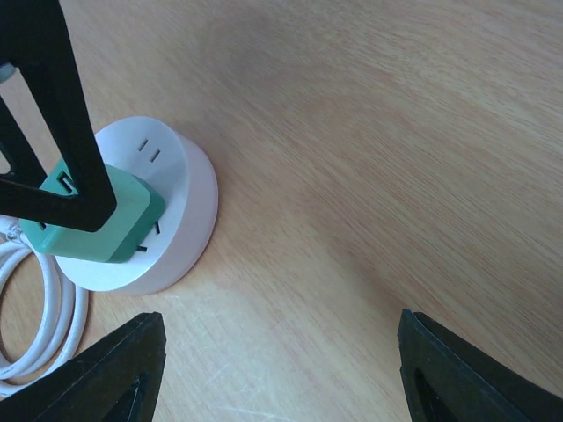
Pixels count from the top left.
Operator: Which is safer from a crop that removes the bottom part of the photo, the green adapter seen at <114, 243> or the white adapter seen at <137, 144>?
Robot: The white adapter
Operator: Want the green adapter seen at <114, 243> farther from the image centre? Push it from which side, left or right?
Robot: Right
